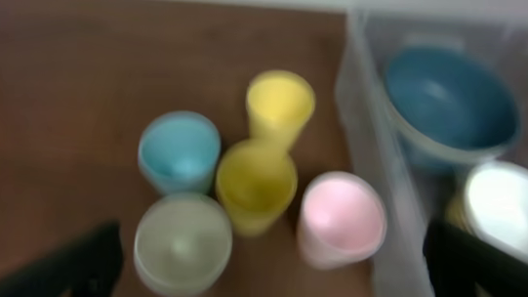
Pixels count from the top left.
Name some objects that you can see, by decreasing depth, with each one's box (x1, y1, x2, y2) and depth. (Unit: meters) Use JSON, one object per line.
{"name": "dark blue bowl", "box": [386, 47, 520, 167], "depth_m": 0.442}
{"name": "yellow cup", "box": [247, 70, 315, 149], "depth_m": 0.399}
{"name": "blue cup", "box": [139, 111, 221, 194], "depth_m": 0.358}
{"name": "yellow cup", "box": [216, 140, 298, 236], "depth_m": 0.356}
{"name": "pink cup", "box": [298, 172, 386, 270], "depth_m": 0.345}
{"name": "white bowl", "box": [134, 193, 232, 296], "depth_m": 0.334}

